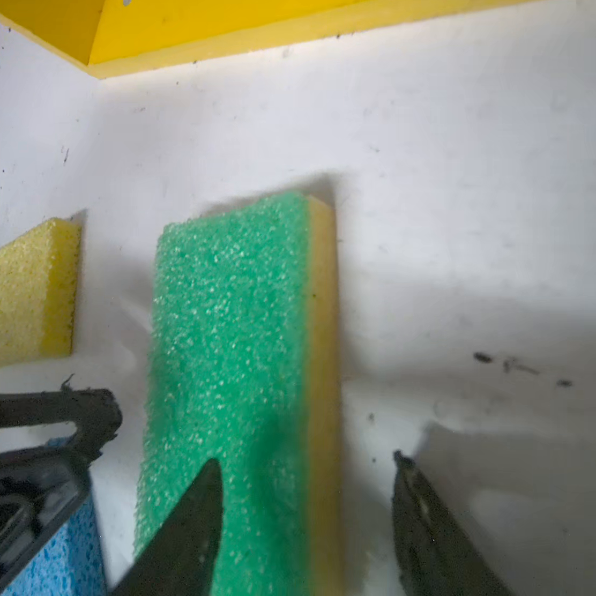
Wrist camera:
1. Suppose the camera faces due south. Is the green-topped sponge at pixel (243,387) on the west or east side of the yellow sponge at pixel (25,277)? Return JSON.
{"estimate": "west"}
2. If a vertical line swept across the image from left to right, which would it hit last: the yellow sponge at pixel (25,277) or the green-topped sponge at pixel (243,387)? Return JSON.
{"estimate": "the green-topped sponge"}
3. If pixel rows were numbered from the bottom of the photo upward, which of the yellow sponge at pixel (25,277) or the green-topped sponge at pixel (243,387) would sit on a lower-numbered row? Return JSON.
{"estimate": "the green-topped sponge"}
4. If the photo were rotated 90 degrees clockwise, which would be further right: the green-topped sponge at pixel (243,387) or the yellow sponge at pixel (25,277)? Return JSON.
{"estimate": "the yellow sponge"}
